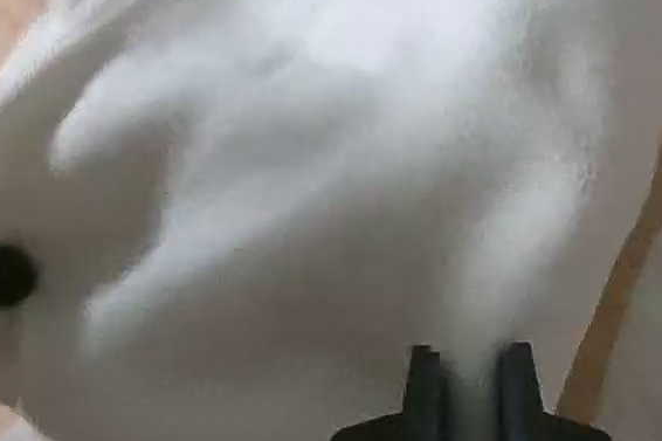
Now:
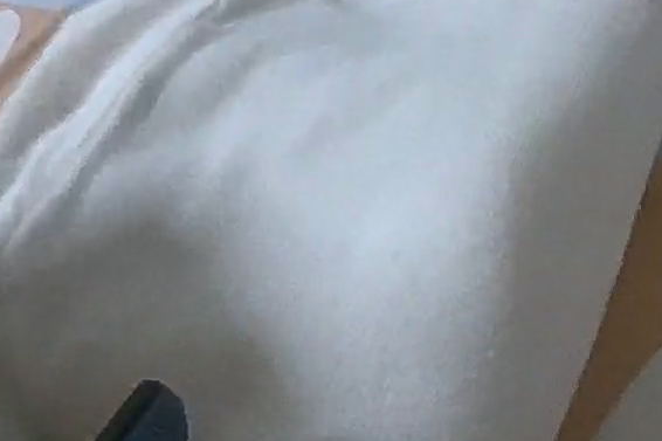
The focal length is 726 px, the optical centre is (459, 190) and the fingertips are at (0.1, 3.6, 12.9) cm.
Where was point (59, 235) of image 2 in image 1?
[147, 21]
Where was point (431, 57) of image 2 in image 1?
out of view
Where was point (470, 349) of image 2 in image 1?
[564, 97]
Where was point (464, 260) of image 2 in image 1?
[555, 23]
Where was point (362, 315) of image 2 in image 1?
[456, 74]
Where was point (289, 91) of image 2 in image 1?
out of view
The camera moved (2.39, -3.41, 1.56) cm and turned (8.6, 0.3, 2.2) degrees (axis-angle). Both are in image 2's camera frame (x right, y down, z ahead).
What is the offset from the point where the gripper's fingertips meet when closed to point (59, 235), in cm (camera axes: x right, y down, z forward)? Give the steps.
Match in image 1: (147, 21)
Lens distortion: too large to triangulate
Depth ≈ 17.8 cm
Right of the camera ≈ -11.1 cm
Down from the camera ≈ 1.2 cm
From the fingertips = (right, down, depth) − fingertips = (-11.1, 1.2, 17.8) − (0.1, 3.6, 12.9) = (-11.2, -2.4, 4.9) cm
Between the fingers? no
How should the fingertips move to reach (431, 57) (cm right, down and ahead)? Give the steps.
Match in image 1: out of view, so can't triangulate
Depth ≈ 20.7 cm
Right of the camera = (x − centre x) × depth / focal length = (431 − 459) × 20.7 / 726 = -0.8 cm
Down from the camera = (y − centre y) × depth / focal length = (57 − 190) × 20.7 / 726 = -3.8 cm
From the fingertips = (right, down, depth) − fingertips = (-0.8, -3.8, 20.7) − (0.1, 3.6, 12.9) = (-0.9, -7.4, 7.8) cm
Between the fingers? no
